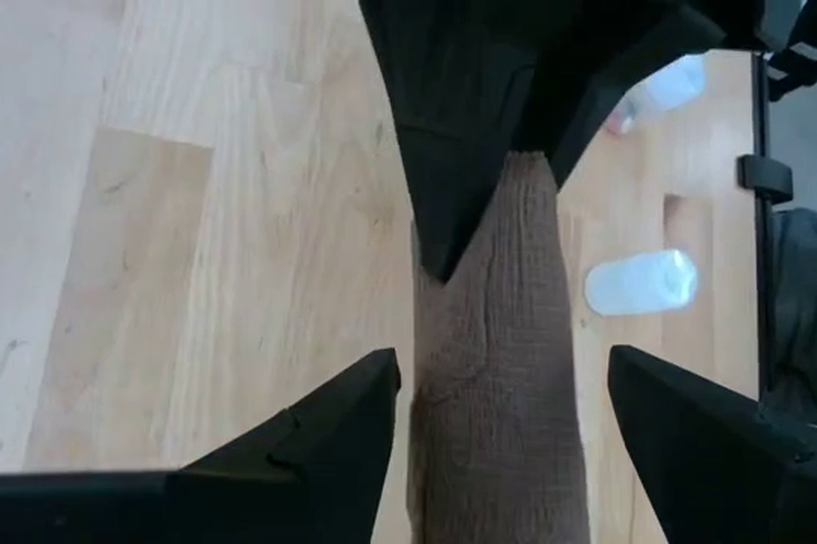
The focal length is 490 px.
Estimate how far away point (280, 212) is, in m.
0.247
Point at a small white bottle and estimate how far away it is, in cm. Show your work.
Location: (645, 284)
Edge pixels: (586, 293), (697, 274)
Size in pixels = sqrt((697 - 586)^2 + (293 - 274)^2) = 113 px
Actual size ≈ 6.6 cm
Distance from the camera = focal length * actual size / size in pixels = 490 * 6.6 / 113 = 28.6 cm
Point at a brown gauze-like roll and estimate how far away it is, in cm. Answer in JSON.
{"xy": [497, 481], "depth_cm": 9.9}
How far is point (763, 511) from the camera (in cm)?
6.1
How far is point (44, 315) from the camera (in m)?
0.205
